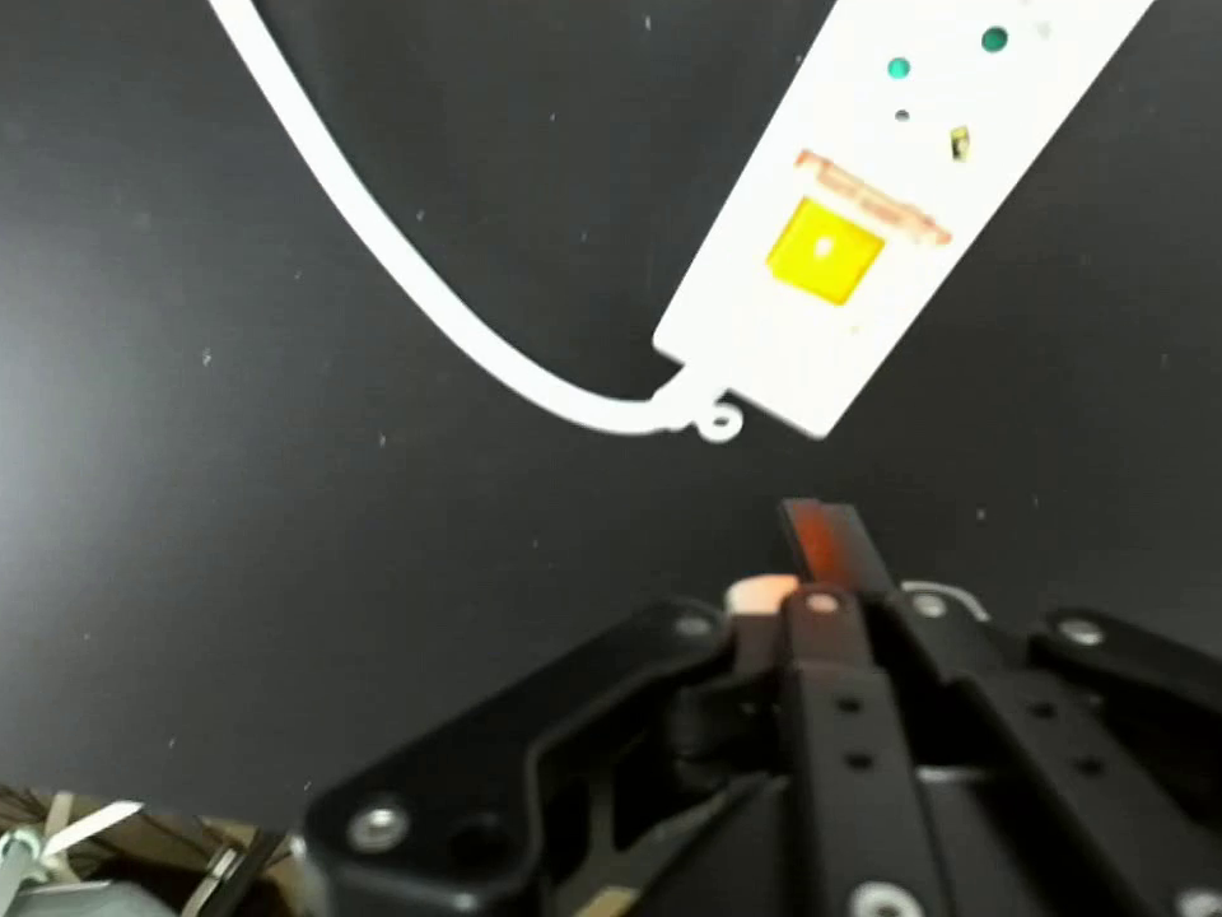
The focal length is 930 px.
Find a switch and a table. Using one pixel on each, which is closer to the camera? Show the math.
Switch: at (826, 252), depth ~ 22.2 cm
Table: at (344, 572), depth ~ 35.3 cm
Comparison: 22.2 < 35.3
Closer to the camera: switch
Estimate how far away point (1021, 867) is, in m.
0.084
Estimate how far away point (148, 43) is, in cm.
26.2
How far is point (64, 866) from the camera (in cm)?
143.3
